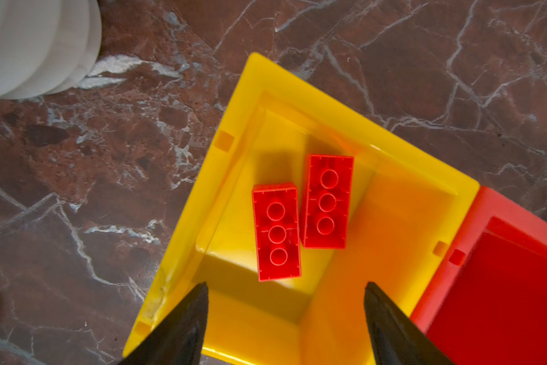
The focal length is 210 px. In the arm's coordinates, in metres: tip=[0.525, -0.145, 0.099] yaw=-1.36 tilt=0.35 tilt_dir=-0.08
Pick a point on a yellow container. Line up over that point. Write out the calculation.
Yellow container: at (296, 321)
Going straight down, the gripper lands at: (275, 241)
Gap right in the picture ≈ 0.020 m
Gap up in the picture ≈ -0.081 m
Picture right, in the arm's axes = (cos(yaw), sin(yaw)) = (cos(-1.36), sin(-1.36)) = (0.209, -0.978)
Picture up, in the arm's axes = (-sin(yaw), cos(yaw)) = (0.978, 0.209)
Move = gap right × picture right + gap up × picture up = 0.020 × (0.209, -0.978) + (-0.081) × (0.978, 0.209) = (-0.075, -0.036) m
Goal = tip + move = (0.525, -0.145) + (-0.075, -0.036) = (0.450, -0.181) m
Distance to move = √((-0.075)² + (-0.036)²) = 0.083 m
Lined up before the move (within 0.02 m)? 0.083 ≥ 0.02, so no
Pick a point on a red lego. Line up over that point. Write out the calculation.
Red lego: at (275, 199)
Going straight down, the gripper lands at: (275, 241)
Gap right in the picture ≈ 0.001 m
Gap up in the picture ≈ 0.027 m
Picture right, in the arm's axes = (cos(yaw), sin(yaw)) = (cos(-1.36), sin(-1.36)) = (0.209, -0.978)
Picture up, in the arm's axes = (-sin(yaw), cos(yaw)) = (0.978, 0.209)
Move = gap right × picture right + gap up × picture up = 0.001 × (0.209, -0.978) + 0.027 × (0.978, 0.209) = (0.027, 0.005) m
Goal = tip + move = (0.525, -0.145) + (0.027, 0.005) = (0.552, -0.140) m
Distance to move = √(0.027² + 0.005²) = 0.027 m
Lined up before the move (within 0.02 m)? 0.027 ≥ 0.02, so no
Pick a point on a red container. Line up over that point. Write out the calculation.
Red container: at (501, 309)
Going straight down, the gripper lands at: (275, 241)
Gap right in the picture ≈ 0.176 m
Gap up in the picture ≈ -0.056 m
Picture right, in the arm's axes = (cos(yaw), sin(yaw)) = (cos(-1.36), sin(-1.36)) = (0.209, -0.978)
Picture up, in the arm's axes = (-sin(yaw), cos(yaw)) = (0.978, 0.209)
Move = gap right × picture right + gap up × picture up = 0.176 × (0.209, -0.978) + (-0.056) × (0.978, 0.209) = (-0.018, -0.184) m
Goal = tip + move = (0.525, -0.145) + (-0.018, -0.184) = (0.507, -0.329) m
Distance to move = √((-0.018)² + (-0.184)²) = 0.185 m
Lined up before the move (within 0.02 m)? 0.185 ≥ 0.02, so no
